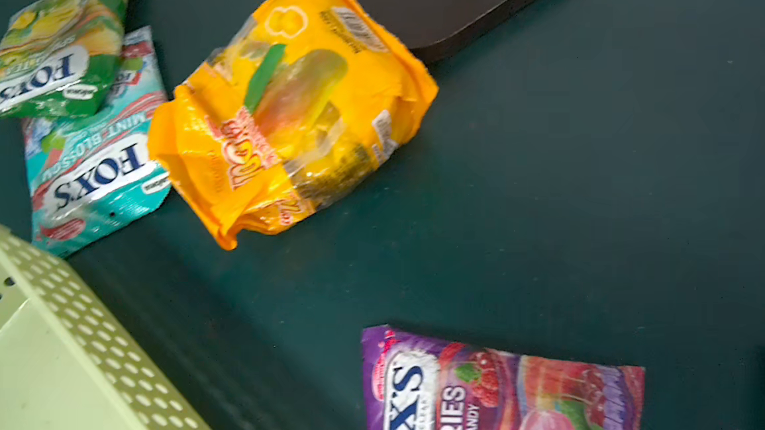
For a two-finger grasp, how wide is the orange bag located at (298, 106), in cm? 16.7 cm
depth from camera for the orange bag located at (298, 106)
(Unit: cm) 28.3 cm
